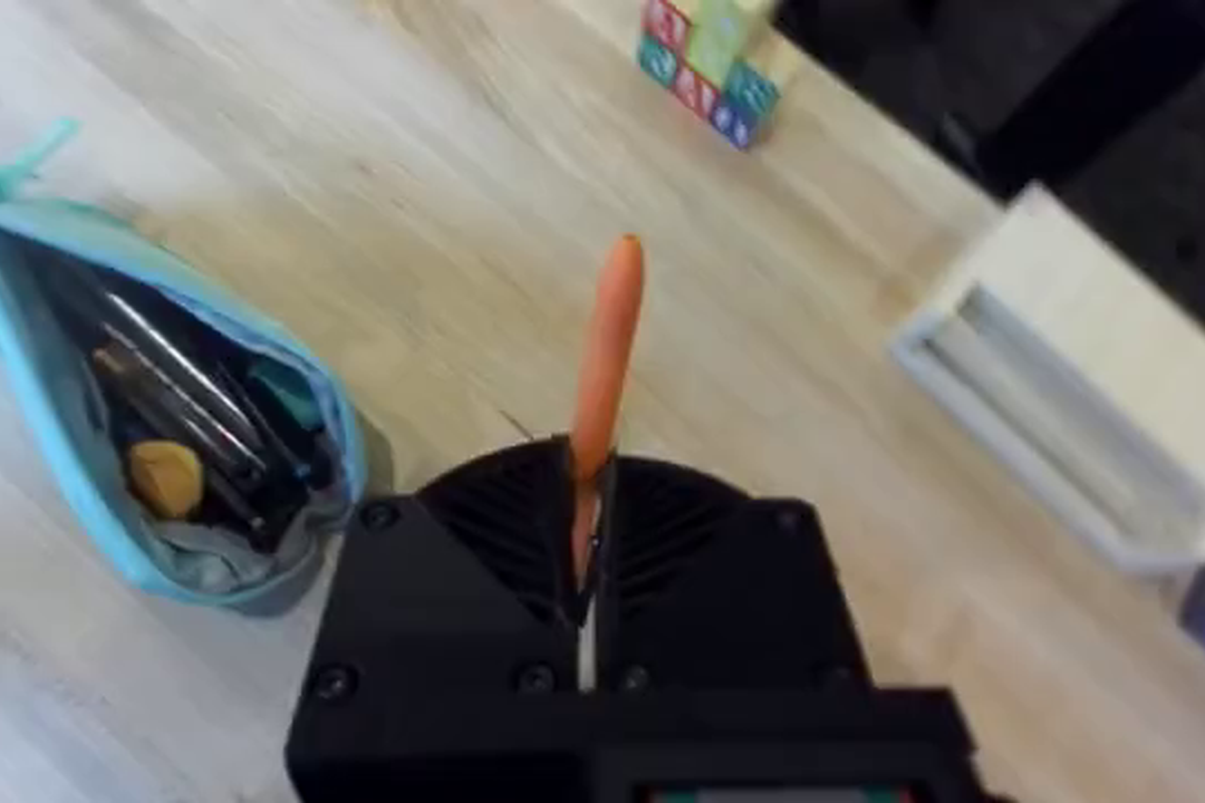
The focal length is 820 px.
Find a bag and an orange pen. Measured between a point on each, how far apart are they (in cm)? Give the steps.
Bag: at (25, 237), depth ≈ 35.5 cm
Orange pen: at (621, 279), depth ≈ 17.1 cm
Difference in the image plane ≈ 25.3 cm
Depth difference = 35.5 - 17.1 = 18.4 cm
Distance = √(difference in the image plane² + depth difference²) = √(25.3² + 18.4²) = 31.3 cm
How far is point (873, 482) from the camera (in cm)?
45.3
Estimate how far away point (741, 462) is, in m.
0.445
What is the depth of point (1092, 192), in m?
1.619
